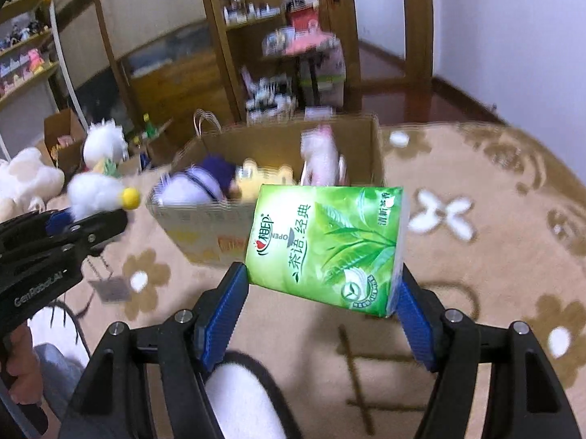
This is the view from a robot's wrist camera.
If the robot picked up the cardboard box near (x=210, y=233), it would carry it to the white-haired small plush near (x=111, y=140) by moving it to the left in the frame.
Which way the green packet moves to reach the cardboard box near (x=210, y=233), left or right in the image: left.
the green packet is the destination; in depth from the camera, the cardboard box near (x=210, y=233) goes closer
the depth move for the white-haired small plush to reach the green packet, relative to the camera, is closer
the on-screen vertical direction for getting the cardboard box near (x=210, y=233) to the white-haired small plush is up
the on-screen vertical direction for getting the white-haired small plush to the green packet is down
